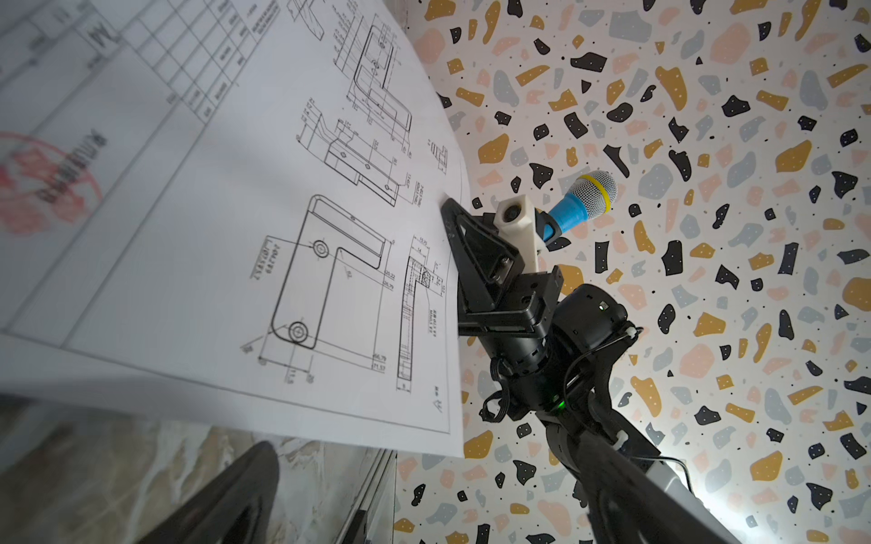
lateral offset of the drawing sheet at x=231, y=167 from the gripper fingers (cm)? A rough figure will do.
I'd say 7 centimeters left.
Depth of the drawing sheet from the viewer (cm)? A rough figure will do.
I'd estimate 11 centimeters.
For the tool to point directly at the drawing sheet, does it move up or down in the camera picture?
Up in the wrist-cam view.
